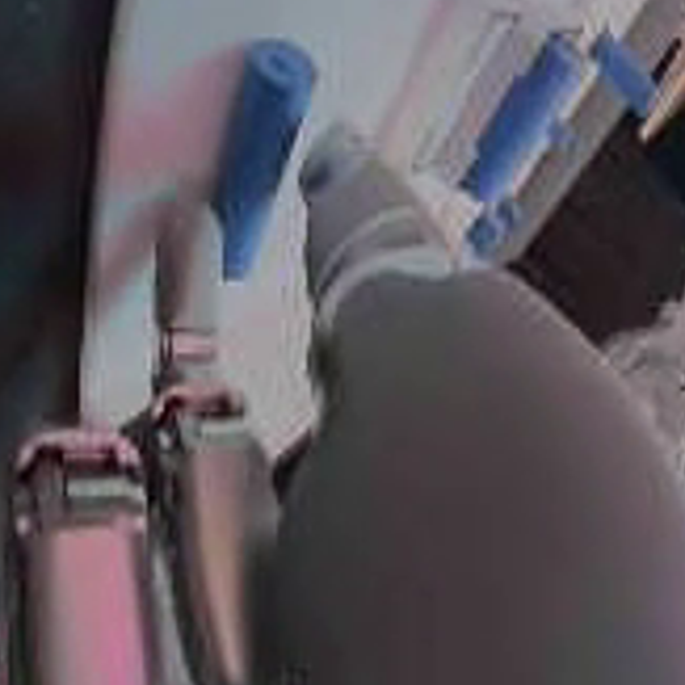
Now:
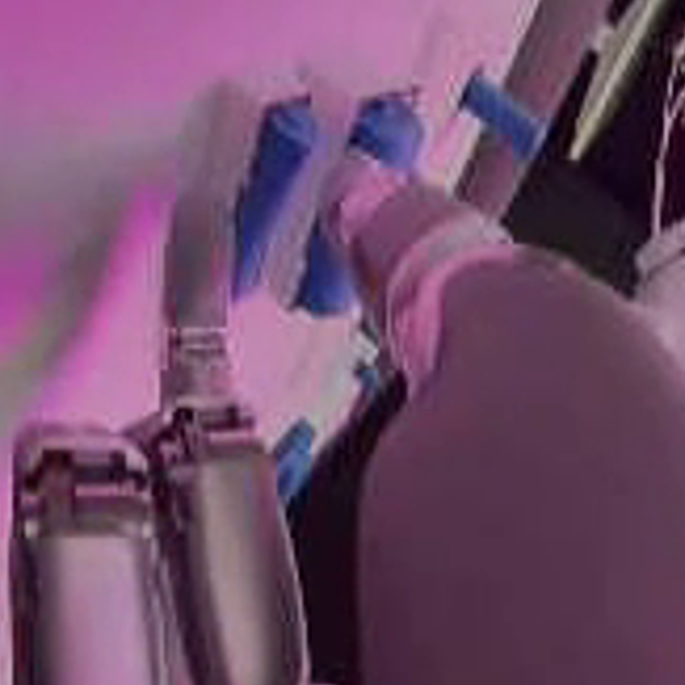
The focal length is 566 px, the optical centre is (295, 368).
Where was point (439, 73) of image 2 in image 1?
[584, 23]
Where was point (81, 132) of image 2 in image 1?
out of view
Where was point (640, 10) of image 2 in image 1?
out of view
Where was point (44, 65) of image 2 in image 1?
out of view
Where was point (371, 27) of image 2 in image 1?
out of view
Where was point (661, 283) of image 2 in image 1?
out of view
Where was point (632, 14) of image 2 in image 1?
out of view
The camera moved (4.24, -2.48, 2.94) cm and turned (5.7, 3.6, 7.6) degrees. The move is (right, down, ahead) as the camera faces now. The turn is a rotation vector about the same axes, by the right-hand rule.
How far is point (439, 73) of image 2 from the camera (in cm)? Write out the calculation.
In image 1: (584, 23)
Lens distortion: too large to triangulate
Depth ≈ 22.2 cm
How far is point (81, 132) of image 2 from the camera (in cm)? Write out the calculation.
In image 1: out of view, so can't triangulate
Depth ≈ 10.0 cm
